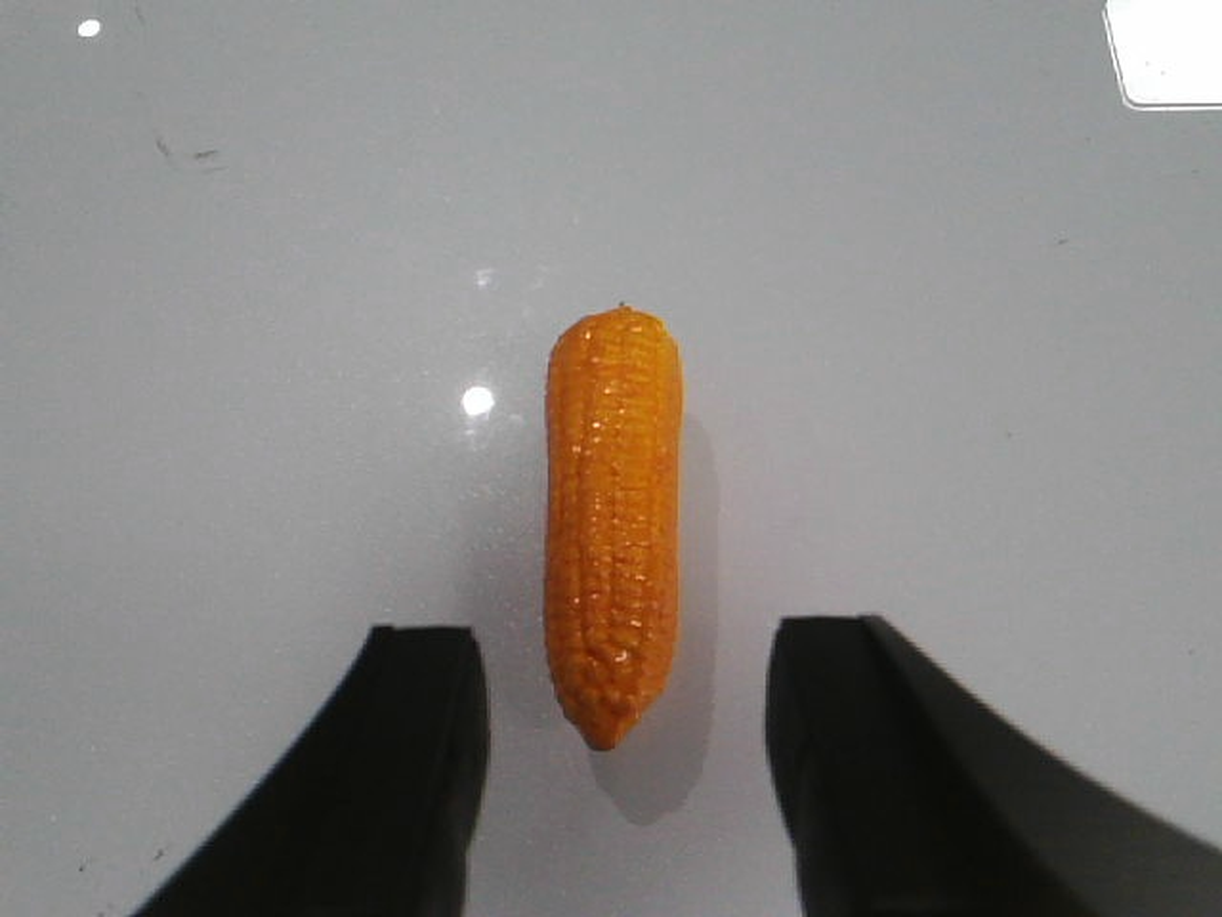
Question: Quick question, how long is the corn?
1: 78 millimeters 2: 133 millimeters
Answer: 2

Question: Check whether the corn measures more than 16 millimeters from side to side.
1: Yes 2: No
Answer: 1

